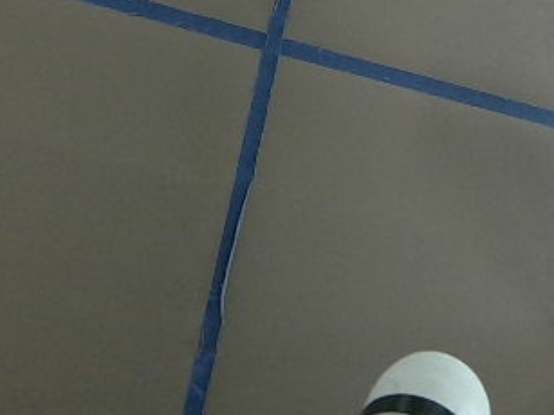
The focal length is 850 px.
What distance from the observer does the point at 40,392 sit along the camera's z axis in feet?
1.33

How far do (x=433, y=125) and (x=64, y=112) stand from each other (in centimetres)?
19.2

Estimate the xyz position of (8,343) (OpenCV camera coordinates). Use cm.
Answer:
(-11.9, 6.0, 40.6)

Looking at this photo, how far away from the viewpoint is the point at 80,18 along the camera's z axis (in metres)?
0.43

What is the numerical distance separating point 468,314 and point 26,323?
0.22 metres

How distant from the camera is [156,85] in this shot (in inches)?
17.07

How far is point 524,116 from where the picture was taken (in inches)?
18.72

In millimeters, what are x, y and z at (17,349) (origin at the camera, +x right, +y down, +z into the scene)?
(-115, 63, 407)

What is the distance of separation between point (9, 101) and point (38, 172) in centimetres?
3.6

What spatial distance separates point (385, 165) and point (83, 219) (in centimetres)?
15.4

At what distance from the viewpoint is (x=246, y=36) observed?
447 mm

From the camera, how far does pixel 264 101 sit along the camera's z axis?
0.44 m

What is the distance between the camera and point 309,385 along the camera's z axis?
0.43 metres

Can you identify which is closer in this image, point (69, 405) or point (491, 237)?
point (69, 405)

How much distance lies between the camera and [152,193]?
1.400 ft

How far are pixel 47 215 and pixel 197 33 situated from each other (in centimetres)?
11.6

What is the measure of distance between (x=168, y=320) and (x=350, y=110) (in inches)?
5.58

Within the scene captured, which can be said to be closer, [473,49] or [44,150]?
[44,150]

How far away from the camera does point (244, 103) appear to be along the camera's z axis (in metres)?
0.44

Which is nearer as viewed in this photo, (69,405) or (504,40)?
(69,405)

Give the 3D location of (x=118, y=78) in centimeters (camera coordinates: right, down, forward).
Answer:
(-7.8, -6.4, 43.0)
